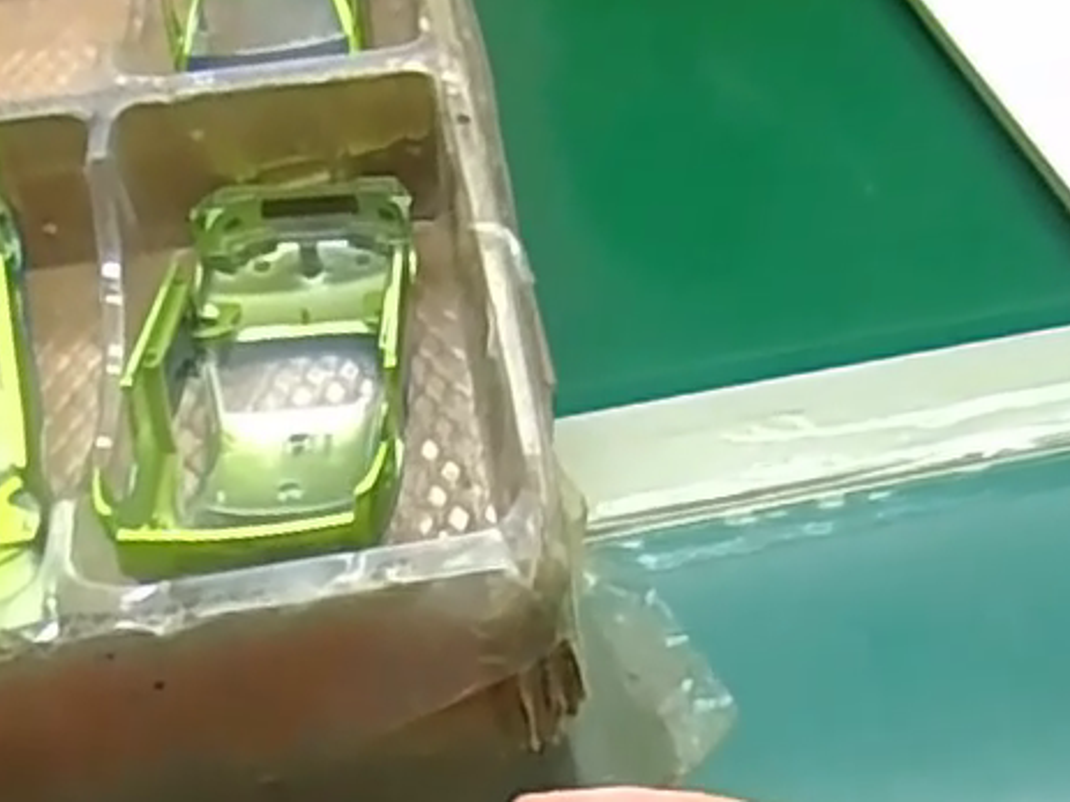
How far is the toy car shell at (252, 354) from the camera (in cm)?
28.7
